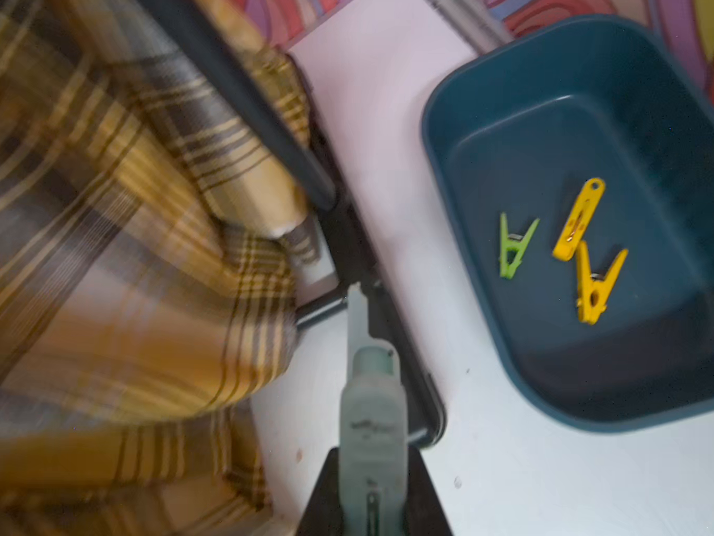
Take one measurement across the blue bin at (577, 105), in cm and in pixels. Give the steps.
Real span ~ 24.8 cm
Edge pixels: (554, 25), (703, 411)
Apparent span = sqrt((703 - 554)**2 + (411 - 25)**2) = 414 px
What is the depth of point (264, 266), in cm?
31.7
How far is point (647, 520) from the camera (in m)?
0.22
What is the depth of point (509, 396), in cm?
25.6
